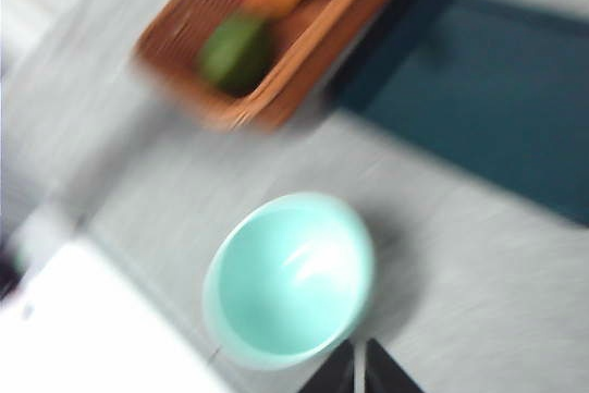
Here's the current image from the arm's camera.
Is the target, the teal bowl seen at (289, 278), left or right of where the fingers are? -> Left.
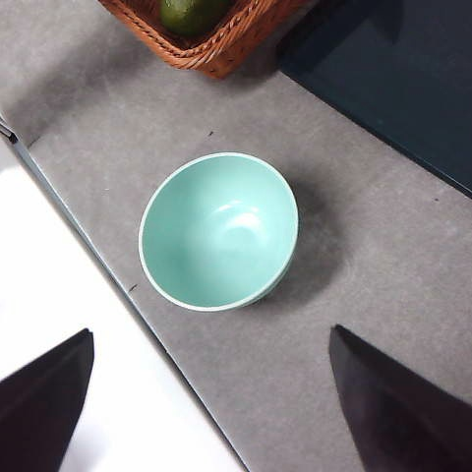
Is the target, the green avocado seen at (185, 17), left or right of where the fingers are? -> Left.
